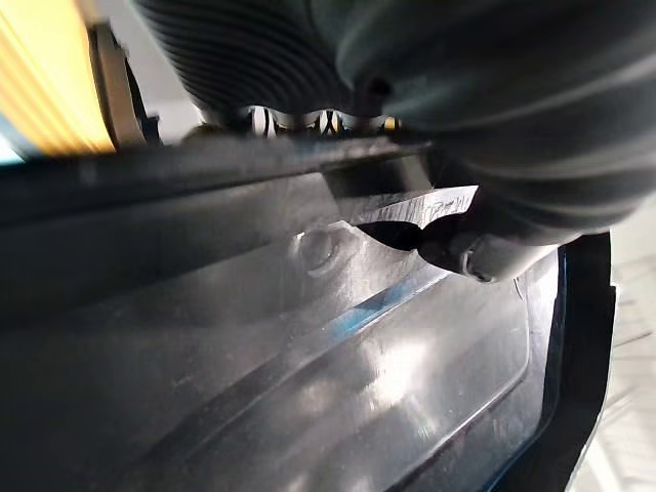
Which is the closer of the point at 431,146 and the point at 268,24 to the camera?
the point at 268,24

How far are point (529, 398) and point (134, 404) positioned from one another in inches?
9.04

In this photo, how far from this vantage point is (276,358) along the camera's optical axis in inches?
6.04

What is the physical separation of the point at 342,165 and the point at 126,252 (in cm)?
6.0

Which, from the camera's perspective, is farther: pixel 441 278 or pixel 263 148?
pixel 441 278

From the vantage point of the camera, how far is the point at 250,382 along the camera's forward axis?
14.8 centimetres

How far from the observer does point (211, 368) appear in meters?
0.137

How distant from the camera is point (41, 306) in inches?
3.18

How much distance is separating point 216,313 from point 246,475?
7.7 cm

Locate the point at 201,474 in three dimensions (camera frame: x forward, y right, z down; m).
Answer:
(0.141, -0.062, 0.099)

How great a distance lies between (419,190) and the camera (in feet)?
0.346

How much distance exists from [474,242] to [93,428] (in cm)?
15.3

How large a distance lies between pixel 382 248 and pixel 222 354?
85mm

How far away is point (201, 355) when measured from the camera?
0.132 m

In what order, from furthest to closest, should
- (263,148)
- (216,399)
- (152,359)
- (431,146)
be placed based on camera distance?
(216,399)
(152,359)
(431,146)
(263,148)

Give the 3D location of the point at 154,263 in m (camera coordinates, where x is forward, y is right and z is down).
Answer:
(0.082, -0.049, 0.002)

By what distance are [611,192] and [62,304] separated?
143 millimetres

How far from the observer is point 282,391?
158mm

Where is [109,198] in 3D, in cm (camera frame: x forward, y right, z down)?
(6.2, -4.6, -1.2)

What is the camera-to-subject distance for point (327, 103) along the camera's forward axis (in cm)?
7.3

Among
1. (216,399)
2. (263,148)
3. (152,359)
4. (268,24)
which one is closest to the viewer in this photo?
(268,24)

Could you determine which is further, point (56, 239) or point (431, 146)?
point (431, 146)

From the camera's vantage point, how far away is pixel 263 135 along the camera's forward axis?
0.240 feet
